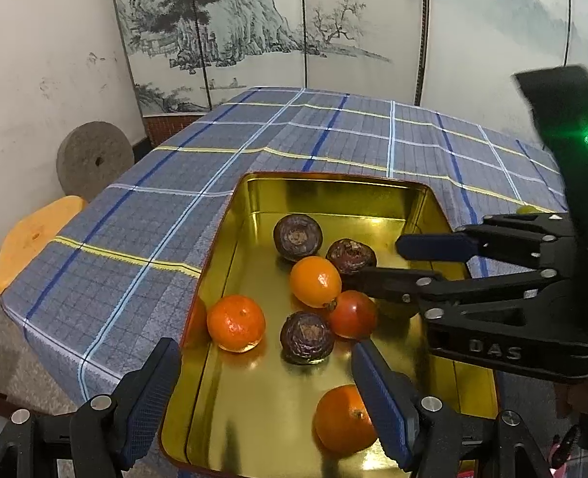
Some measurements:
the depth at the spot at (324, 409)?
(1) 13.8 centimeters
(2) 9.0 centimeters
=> 1
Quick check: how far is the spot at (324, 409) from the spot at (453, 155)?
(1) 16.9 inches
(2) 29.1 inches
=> 1
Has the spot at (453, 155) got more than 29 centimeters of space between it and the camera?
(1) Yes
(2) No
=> 1
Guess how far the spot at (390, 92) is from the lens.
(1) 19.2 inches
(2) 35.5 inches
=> 2
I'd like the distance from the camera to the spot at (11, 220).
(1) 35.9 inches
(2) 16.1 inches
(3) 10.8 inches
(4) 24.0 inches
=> 1
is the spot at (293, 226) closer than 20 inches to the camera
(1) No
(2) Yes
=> 2
